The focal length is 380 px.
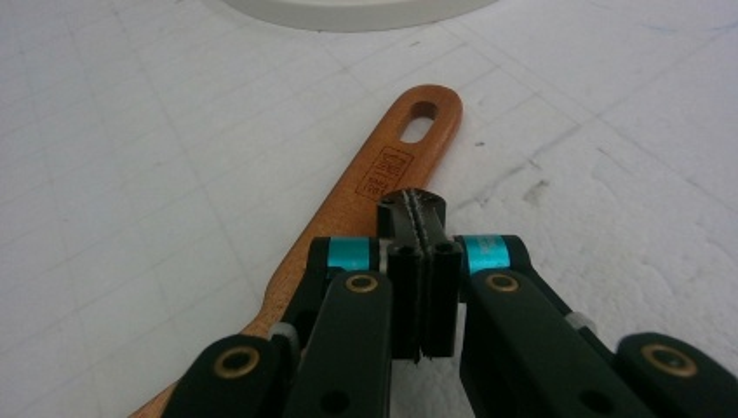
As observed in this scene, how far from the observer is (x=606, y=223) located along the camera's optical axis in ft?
0.35

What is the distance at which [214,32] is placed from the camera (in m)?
0.17

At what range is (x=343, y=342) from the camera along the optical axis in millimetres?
54

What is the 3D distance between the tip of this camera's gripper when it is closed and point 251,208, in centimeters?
4.7

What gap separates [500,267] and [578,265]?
3.9 centimetres

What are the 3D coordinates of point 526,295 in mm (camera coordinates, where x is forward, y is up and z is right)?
(63, -14, 26)

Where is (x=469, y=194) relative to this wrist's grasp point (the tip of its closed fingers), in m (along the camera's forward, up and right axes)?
(0.004, 0.011, 0.022)

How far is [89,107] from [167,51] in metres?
0.04

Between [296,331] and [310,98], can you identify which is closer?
[296,331]

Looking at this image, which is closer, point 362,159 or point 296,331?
point 296,331

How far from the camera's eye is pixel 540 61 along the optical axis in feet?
0.47

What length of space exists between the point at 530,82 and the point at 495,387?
114 mm

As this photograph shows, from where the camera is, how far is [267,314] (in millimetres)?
88

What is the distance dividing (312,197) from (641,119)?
11.1cm

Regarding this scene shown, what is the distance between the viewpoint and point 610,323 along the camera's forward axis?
93mm

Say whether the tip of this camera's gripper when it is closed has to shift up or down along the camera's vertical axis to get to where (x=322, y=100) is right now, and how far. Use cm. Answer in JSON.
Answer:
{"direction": "up", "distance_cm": 4.7}

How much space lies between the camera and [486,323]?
0.199ft

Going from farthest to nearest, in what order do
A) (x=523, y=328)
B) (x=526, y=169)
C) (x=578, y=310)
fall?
(x=526, y=169) → (x=578, y=310) → (x=523, y=328)

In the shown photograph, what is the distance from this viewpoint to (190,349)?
9.9cm

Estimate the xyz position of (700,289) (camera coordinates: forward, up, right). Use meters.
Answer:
(0.094, -0.020, 0.083)

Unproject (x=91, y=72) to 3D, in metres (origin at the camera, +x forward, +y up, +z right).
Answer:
(0.167, 0.061, -0.123)

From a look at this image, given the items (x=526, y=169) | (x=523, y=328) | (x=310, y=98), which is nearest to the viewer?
(x=523, y=328)

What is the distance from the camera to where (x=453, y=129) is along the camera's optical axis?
0.12 meters

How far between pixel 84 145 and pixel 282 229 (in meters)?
0.09

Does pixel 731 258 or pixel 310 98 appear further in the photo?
pixel 310 98

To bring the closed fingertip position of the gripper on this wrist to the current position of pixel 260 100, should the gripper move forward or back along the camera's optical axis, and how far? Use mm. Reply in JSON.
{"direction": "forward", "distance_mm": 33}

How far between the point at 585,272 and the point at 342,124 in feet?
0.29
